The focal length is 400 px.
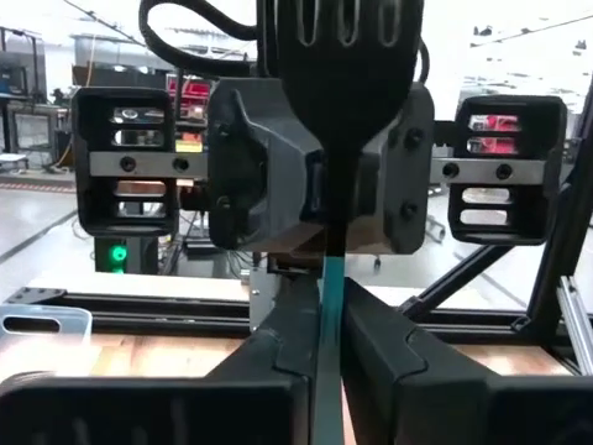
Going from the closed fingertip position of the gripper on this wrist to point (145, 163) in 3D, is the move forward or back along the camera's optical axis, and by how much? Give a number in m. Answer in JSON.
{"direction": "forward", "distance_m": 0.043}

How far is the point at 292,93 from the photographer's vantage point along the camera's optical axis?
8.6cm

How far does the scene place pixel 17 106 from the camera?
4421mm

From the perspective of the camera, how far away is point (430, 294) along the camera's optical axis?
54.7 cm

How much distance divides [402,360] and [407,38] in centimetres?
6.3

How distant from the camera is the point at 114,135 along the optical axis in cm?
15.9

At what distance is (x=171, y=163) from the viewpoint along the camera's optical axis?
15.3 cm

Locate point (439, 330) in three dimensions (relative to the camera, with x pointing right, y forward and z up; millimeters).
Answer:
(200, 561, -152)

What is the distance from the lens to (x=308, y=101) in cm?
8.6

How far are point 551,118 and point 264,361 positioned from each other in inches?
6.05

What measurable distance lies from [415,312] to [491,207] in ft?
1.35

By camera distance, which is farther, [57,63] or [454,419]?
[57,63]

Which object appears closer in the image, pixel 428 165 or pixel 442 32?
pixel 428 165

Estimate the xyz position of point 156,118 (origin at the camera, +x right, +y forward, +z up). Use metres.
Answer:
(-0.057, 0.163, 0.043)

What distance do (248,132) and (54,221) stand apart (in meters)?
3.82

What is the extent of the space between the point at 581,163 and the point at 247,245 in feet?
1.77

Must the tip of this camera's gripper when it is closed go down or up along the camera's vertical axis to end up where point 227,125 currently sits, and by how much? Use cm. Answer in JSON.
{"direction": "up", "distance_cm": 5.3}

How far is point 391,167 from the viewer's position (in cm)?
13.4

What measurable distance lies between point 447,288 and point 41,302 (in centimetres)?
54.2

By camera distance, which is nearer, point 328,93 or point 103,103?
point 328,93

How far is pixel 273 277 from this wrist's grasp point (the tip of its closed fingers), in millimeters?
547

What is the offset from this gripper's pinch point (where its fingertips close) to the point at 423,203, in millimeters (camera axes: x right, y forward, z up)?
(35, 29, 27)

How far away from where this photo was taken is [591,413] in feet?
0.12

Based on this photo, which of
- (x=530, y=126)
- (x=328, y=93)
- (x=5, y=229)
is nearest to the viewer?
(x=328, y=93)

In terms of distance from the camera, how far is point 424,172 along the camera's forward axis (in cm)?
13.7

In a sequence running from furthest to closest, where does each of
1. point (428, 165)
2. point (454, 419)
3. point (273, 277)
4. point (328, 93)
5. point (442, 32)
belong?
1. point (442, 32)
2. point (273, 277)
3. point (428, 165)
4. point (328, 93)
5. point (454, 419)

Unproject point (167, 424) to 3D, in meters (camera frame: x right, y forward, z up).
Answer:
(-0.011, 0.035, -0.018)
